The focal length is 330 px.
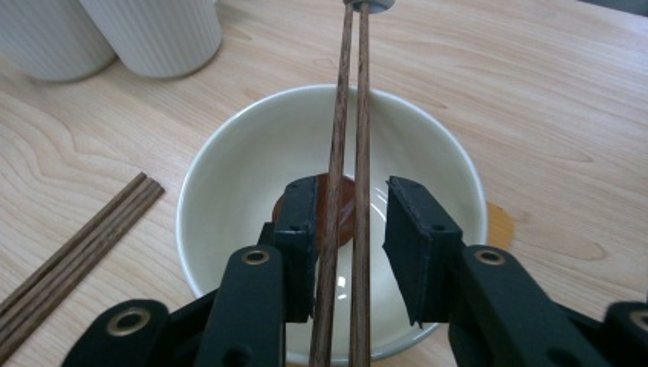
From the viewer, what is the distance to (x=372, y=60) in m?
0.271

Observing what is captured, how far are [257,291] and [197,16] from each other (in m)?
0.244

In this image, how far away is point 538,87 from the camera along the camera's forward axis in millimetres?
248

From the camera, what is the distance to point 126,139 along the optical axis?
0.239 m

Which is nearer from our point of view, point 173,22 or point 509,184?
point 509,184

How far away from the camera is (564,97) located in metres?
0.242

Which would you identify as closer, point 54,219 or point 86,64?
point 54,219

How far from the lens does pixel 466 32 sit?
0.284 m

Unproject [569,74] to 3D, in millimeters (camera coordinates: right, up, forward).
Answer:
(190, 84, 254)

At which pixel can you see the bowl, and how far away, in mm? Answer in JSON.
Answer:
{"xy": [231, 153], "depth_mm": 156}

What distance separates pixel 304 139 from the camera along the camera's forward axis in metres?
0.178

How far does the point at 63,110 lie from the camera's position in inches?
10.09

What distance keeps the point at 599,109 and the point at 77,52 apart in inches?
15.41

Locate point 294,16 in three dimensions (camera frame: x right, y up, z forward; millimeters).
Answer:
(-26, 154, 306)

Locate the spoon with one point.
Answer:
(346, 214)

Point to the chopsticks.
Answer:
(341, 115)

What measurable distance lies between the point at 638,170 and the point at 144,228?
0.312 metres

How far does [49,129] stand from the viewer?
0.247 meters

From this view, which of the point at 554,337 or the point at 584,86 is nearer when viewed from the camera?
the point at 554,337
